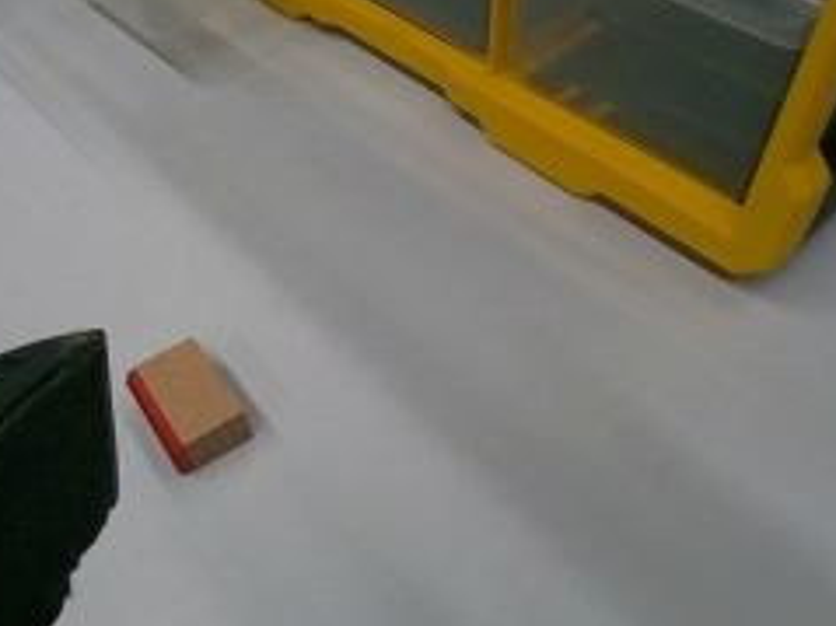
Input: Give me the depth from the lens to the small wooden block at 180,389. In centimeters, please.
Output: 23 cm.
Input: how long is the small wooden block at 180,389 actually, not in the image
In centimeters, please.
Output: 4 cm.
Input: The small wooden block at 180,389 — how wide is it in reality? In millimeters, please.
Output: 24 mm.
